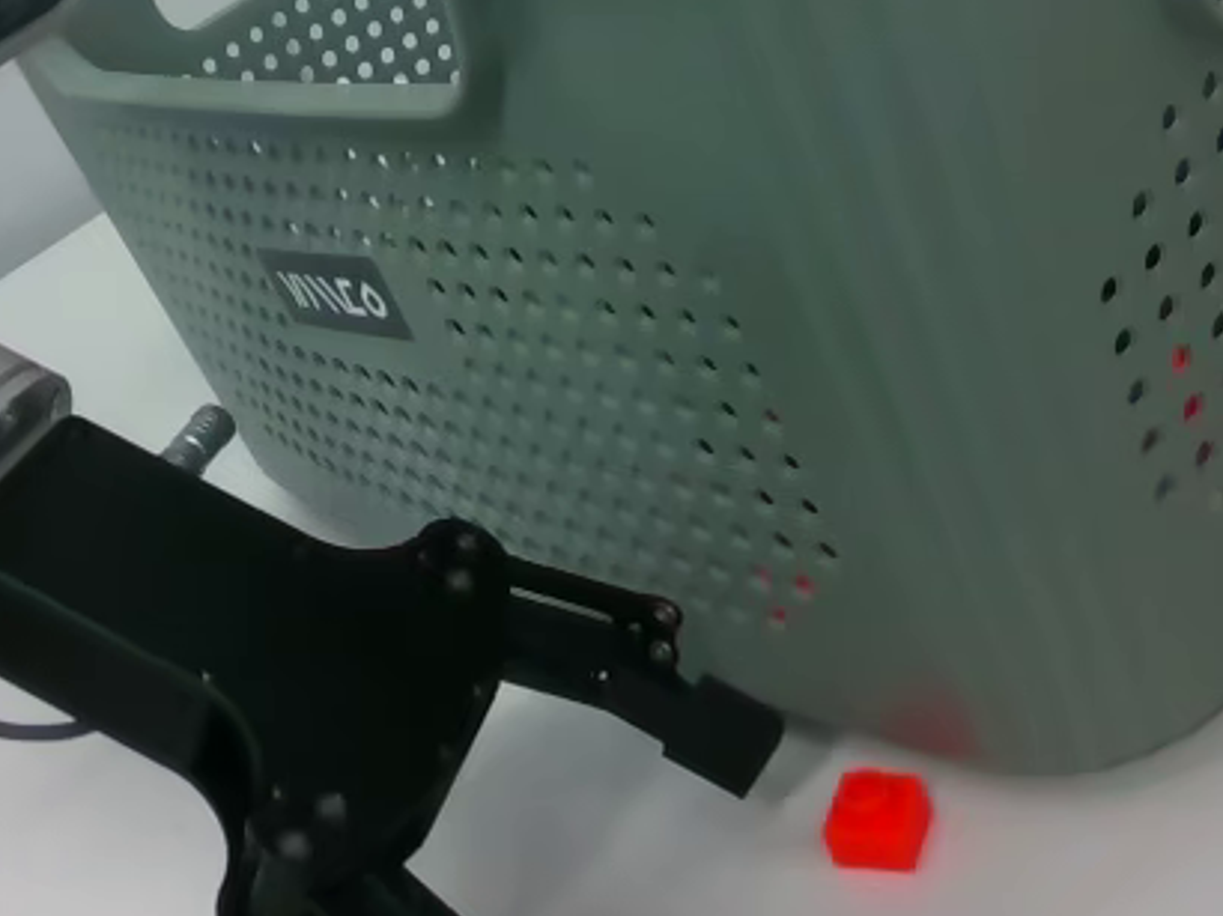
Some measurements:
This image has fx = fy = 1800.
The real width of the small red block at (884,813) is roughly 1.8cm.
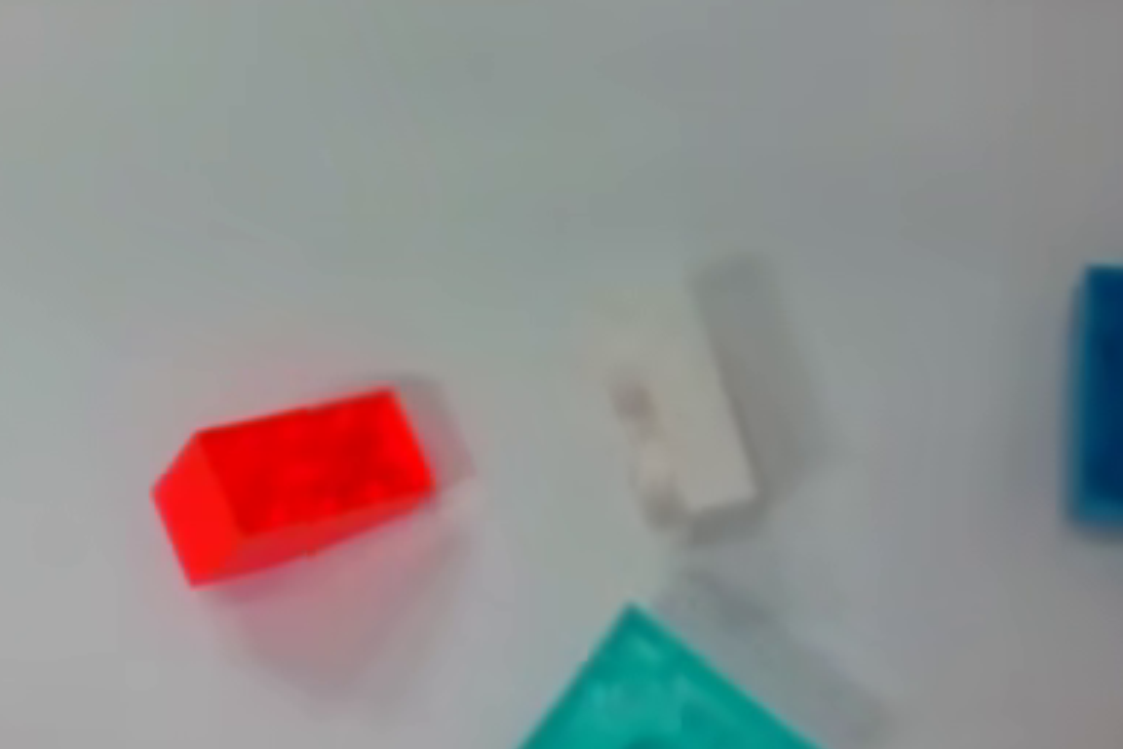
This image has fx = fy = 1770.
The real width of the red block at (279,487) is roughly 1.8cm.
